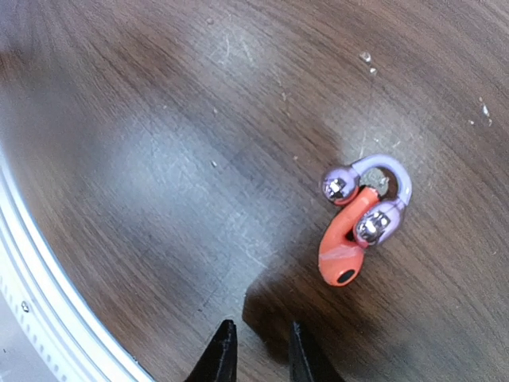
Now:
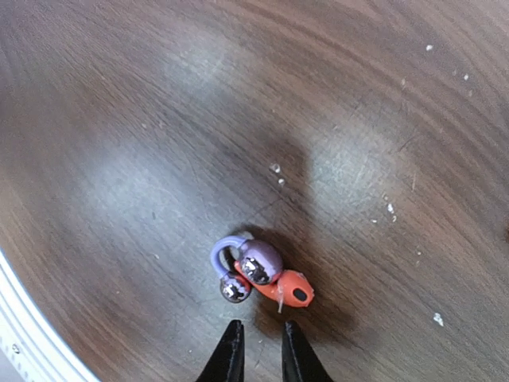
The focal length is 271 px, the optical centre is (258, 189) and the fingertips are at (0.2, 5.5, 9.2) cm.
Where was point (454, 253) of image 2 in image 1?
out of view
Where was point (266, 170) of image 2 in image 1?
[355, 58]
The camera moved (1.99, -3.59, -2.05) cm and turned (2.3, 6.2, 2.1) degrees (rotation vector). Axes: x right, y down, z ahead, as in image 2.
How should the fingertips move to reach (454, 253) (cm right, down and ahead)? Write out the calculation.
In image 1: out of view, so can't triangulate
Depth by eye ≈ 9.5 cm
Right of the camera ≈ 8.7 cm
Down from the camera ≈ 2.8 cm
From the fingertips = (right, down, depth) − fingertips = (8.7, 2.8, 9.5) − (0.2, 5.5, 9.2) = (8.5, -2.7, 0.3) cm
Between the fingers? no
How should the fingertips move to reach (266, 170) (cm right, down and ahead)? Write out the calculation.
In image 1: (355, 58)
Lens distortion: too large to triangulate
Depth by eye ≈ 10.8 cm
Right of the camera = (x − centre x) × depth / focal length = (266 − 258) × 10.8 / 271 = 0.3 cm
Down from the camera = (y − centre y) × depth / focal length = (170 − 189) × 10.8 / 271 = -0.8 cm
From the fingertips = (right, down, depth) − fingertips = (0.3, -0.8, 10.8) − (0.2, 5.5, 9.2) = (0.1, -6.3, 1.6) cm
Between the fingers? no
